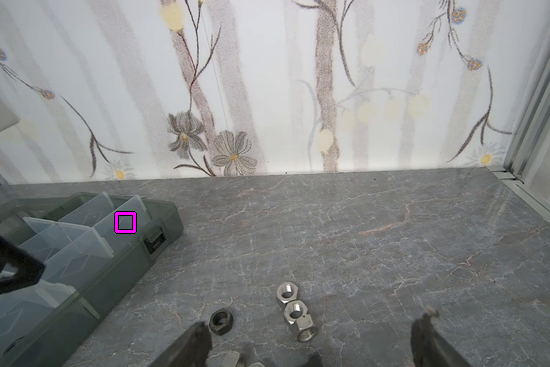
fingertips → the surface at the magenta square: 35.4cm.
